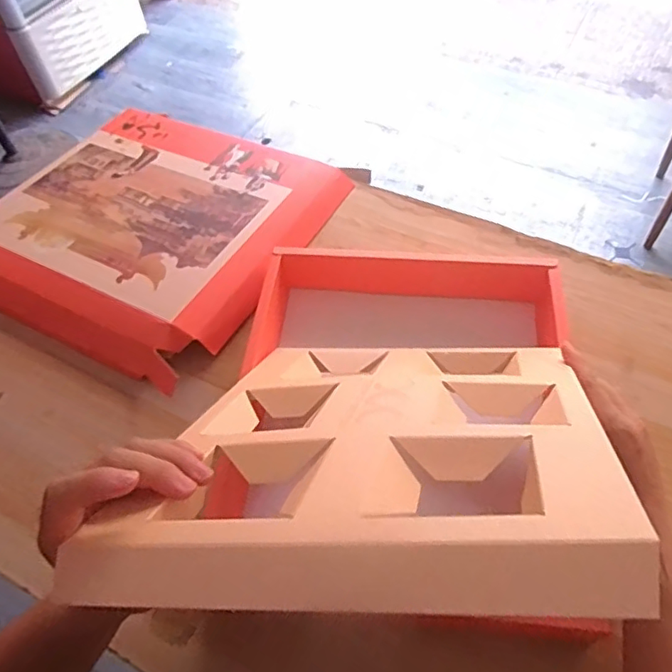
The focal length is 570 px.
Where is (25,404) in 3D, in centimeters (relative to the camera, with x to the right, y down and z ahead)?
(-34.4, 7.4, 64.6)

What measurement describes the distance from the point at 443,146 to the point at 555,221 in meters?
0.517

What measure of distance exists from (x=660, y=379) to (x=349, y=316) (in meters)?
0.355

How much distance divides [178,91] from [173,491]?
2.407m

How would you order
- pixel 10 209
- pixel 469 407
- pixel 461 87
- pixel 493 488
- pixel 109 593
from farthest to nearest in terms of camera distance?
pixel 461 87
pixel 10 209
pixel 469 407
pixel 493 488
pixel 109 593

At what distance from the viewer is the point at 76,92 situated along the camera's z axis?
2365 millimetres

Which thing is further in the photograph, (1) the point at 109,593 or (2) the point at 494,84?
(2) the point at 494,84

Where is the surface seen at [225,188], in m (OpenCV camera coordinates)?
(-0.154, -0.210, 0.788)

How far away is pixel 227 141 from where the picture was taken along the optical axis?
86.1 cm

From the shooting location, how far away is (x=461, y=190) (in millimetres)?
1903

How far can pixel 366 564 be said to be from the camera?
0.258m

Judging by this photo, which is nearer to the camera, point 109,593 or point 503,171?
point 109,593

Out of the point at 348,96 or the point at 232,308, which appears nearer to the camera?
the point at 232,308

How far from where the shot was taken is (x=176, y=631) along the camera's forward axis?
506 mm

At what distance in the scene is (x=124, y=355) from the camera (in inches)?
25.41

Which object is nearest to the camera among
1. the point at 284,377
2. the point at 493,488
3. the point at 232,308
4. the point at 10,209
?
the point at 493,488

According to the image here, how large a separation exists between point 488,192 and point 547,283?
4.454 ft

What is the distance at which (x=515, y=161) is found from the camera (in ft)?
6.469

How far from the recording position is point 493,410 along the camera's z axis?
430 mm

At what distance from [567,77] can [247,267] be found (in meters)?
2.173

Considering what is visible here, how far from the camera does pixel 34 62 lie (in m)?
2.146

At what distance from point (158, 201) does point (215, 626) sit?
20.96 inches

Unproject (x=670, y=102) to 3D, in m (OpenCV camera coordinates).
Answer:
(1.318, -0.922, 2.140)
